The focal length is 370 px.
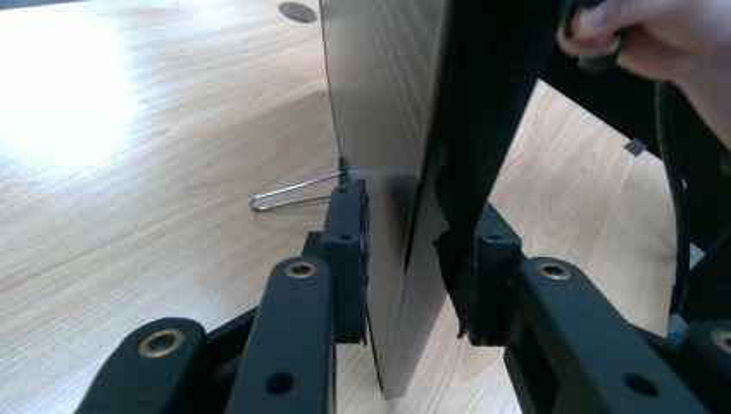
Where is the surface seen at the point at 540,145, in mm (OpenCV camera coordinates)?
(211, -72, 444)

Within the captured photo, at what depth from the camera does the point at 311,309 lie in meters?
0.064

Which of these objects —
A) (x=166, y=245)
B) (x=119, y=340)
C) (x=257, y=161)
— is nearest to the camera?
(x=119, y=340)

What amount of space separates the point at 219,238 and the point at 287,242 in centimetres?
4.4

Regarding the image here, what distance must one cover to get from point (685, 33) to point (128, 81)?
0.395m

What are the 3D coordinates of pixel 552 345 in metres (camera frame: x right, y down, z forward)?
(0.031, 0.023, 0.060)

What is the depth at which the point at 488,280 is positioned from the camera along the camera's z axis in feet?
0.264

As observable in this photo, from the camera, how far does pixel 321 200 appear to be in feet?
0.966

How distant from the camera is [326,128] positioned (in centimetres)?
34.7

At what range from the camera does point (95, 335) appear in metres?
0.193

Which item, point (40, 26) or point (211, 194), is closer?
point (211, 194)

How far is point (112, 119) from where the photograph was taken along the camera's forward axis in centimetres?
28.2

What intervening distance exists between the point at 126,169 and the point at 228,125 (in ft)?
0.285

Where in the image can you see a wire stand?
[288,197]

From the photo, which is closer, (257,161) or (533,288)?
(533,288)

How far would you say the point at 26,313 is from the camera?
191 millimetres

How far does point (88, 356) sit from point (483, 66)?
0.227 meters

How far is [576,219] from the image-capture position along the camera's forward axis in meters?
0.377
